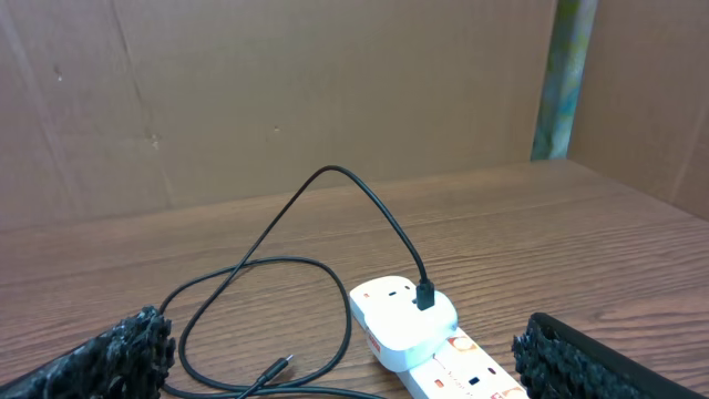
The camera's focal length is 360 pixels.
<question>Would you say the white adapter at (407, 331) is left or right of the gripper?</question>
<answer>Compared with the jaws, the white adapter at (407, 331) is off to the right.</answer>
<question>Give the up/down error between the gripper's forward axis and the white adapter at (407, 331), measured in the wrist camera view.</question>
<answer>To bring the jaws onto the white adapter at (407, 331) vertically in the wrist view, the gripper should travel 127 mm down.</answer>
